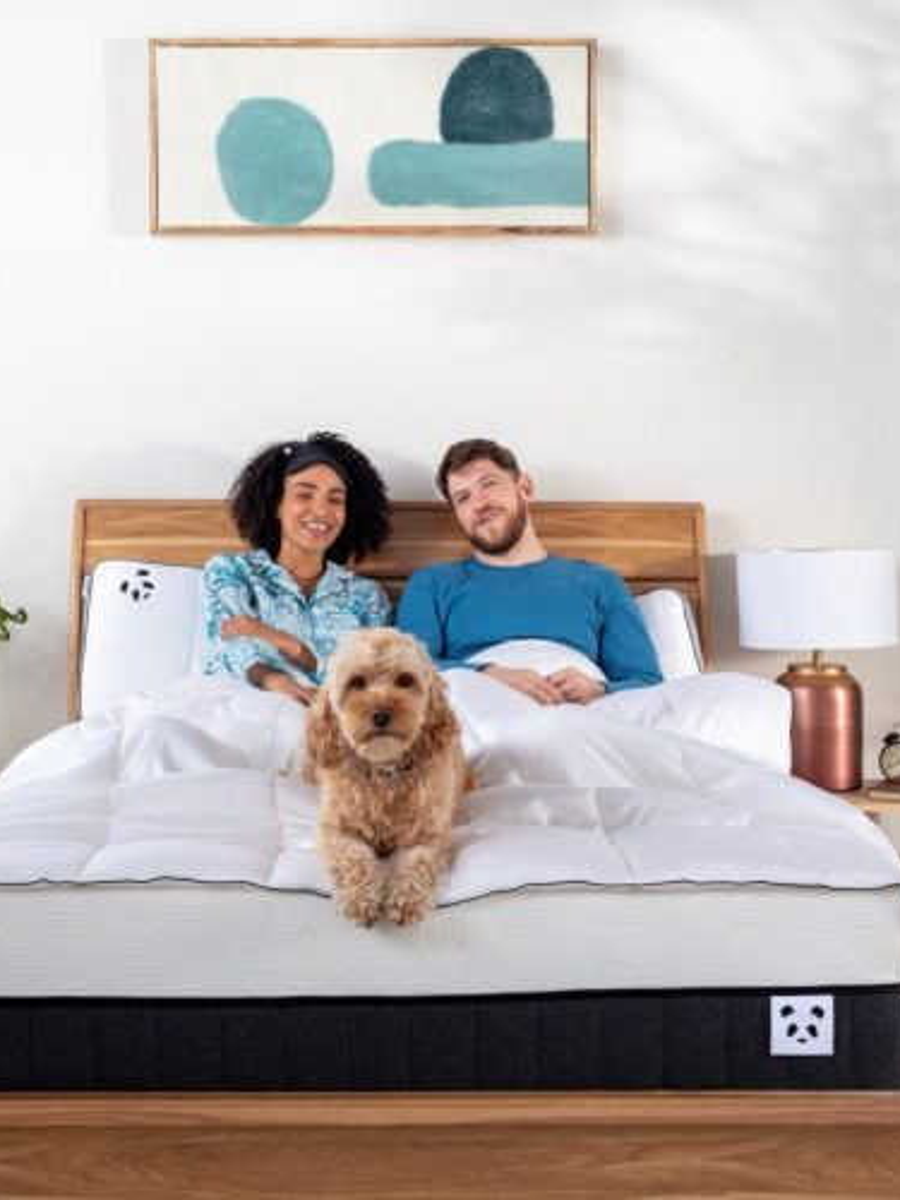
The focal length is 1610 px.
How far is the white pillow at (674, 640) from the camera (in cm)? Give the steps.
Edge pixels: (658, 588), (690, 677)
Physical span ≈ 23.3 cm
Apparent span = √((690 − 658)² + (677 − 588)²) = 95 px
Distance = focal length × physical span ÷ apparent span = 1610 × 23.3 ÷ 95 = 394.9 cm
